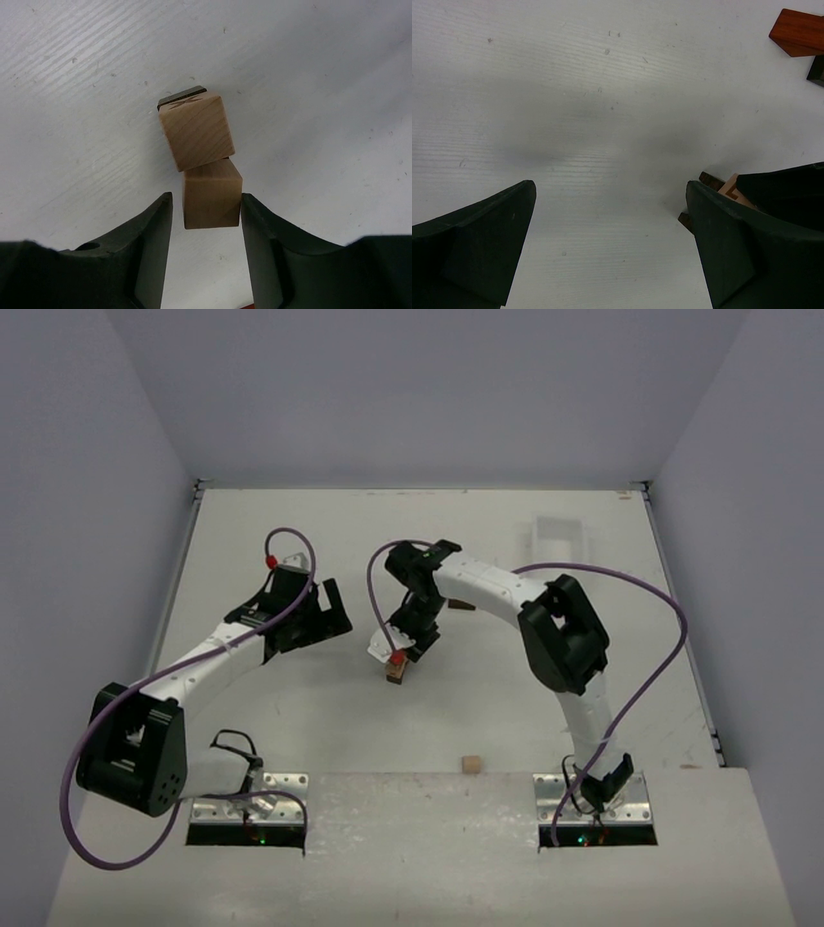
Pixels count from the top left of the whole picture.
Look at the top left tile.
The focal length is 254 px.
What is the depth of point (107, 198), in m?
0.18
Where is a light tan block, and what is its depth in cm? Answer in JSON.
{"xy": [212, 205], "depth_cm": 13.3}
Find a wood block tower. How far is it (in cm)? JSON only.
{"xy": [196, 129], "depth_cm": 11.7}
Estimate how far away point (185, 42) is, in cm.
15.6
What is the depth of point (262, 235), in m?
0.09
